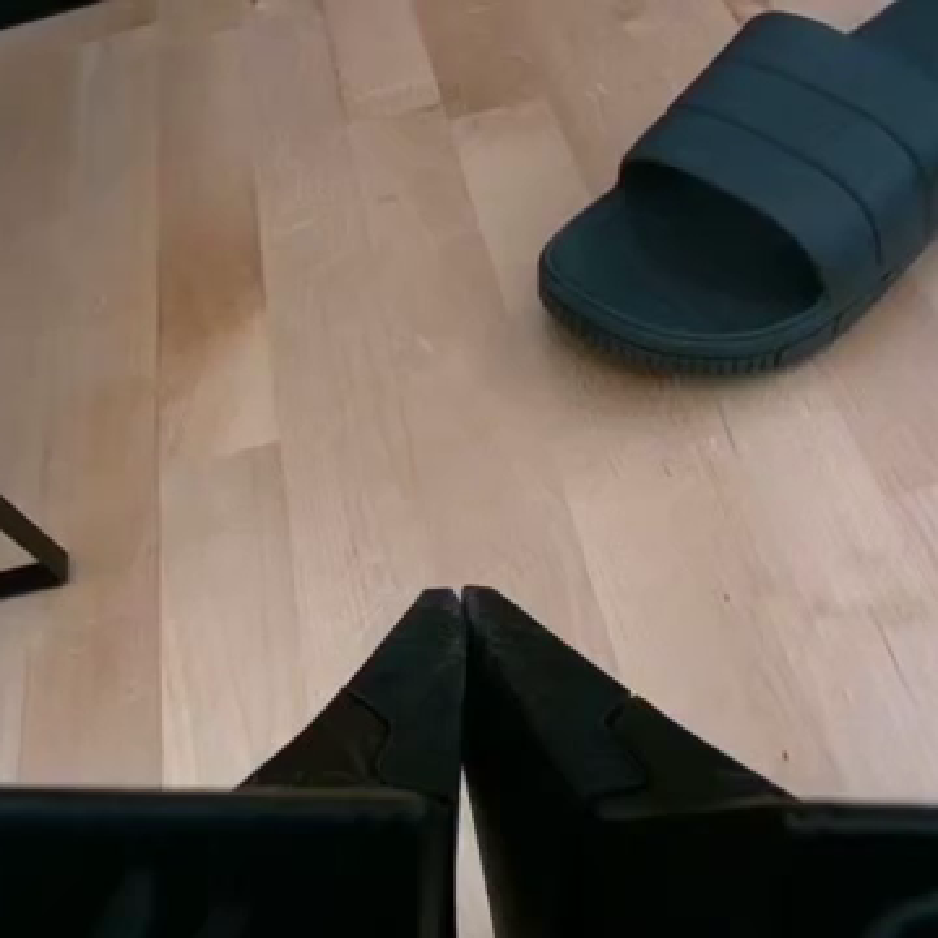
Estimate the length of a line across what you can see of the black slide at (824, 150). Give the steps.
Physical size ≈ 9.4 cm
Endpoints: (725, 48), (919, 248)
Size in pixels = √((919 − 725)² + (248 − 48)²) = 279 px
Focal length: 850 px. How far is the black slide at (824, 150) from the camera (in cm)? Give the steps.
Depth = focal length × physical size / size in pixels = 850 × 9.4 / 279 = 28.6 cm
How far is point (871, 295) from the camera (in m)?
0.280
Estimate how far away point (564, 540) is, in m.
0.270
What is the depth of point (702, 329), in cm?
27.4
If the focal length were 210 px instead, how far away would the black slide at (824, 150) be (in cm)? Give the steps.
Depth = focal length × physical size / size in pixels = 210 × 9.4 / 279 = 7.1 cm
